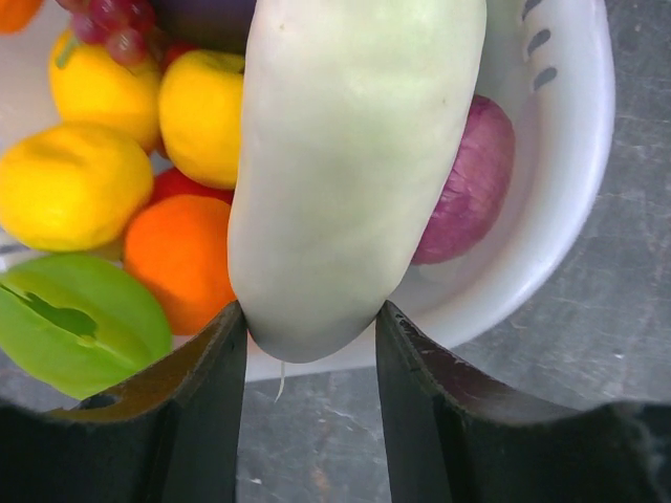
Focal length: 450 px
Q: Roughly how far is pixel column 26, row 147 from pixel column 159, row 174 in the actual scene? Tell me briefly.
A: approx 0.072 m
Q: Depth to pixel column 249, row 53, please. Tell me briefly.
A: 0.106 m from the camera.
Q: From the camera's viewpoint, is pixel column 26, row 147 closer in than pixel column 159, row 174? (Y/N)
A: Y
Q: How far would I have to move to get from pixel column 226, row 77 to pixel column 155, row 262 in a straight line? Answer in a sentence.
A: The distance is about 0.101 m.
Q: depth of pixel column 226, row 77
Answer in a sentence.
A: Its depth is about 0.231 m.
Q: which one is more distant pixel column 449, row 92 or pixel column 526, row 283
Answer in a sentence.
A: I think pixel column 526, row 283.
Q: Please report the distance between the lens and pixel column 155, row 262. Answer in a sentence.
A: The depth is 0.210 m.
